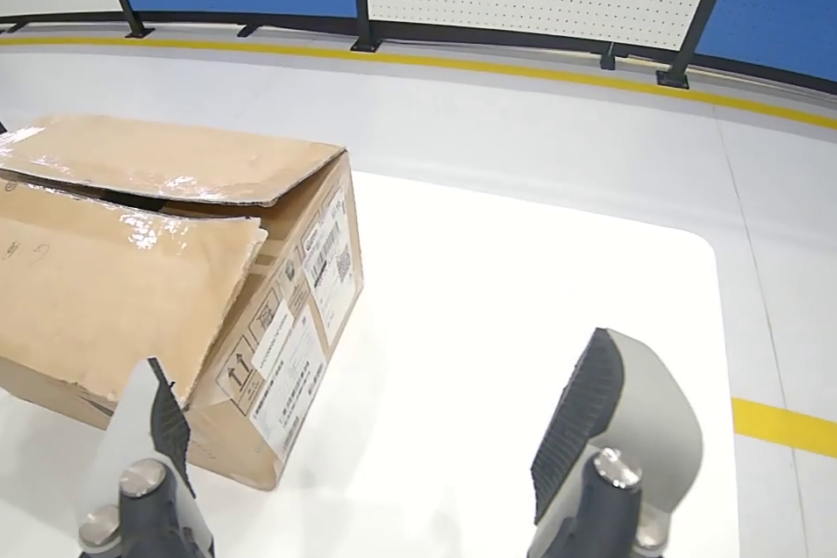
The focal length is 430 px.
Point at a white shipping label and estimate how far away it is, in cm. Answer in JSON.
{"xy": [282, 402], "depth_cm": 33.1}
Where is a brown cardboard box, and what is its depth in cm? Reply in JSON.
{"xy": [40, 269], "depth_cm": 26.3}
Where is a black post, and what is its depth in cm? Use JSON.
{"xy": [139, 28], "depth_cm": 243.9}
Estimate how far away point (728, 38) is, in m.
1.663
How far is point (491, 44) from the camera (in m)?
2.049
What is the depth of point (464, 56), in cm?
210.0
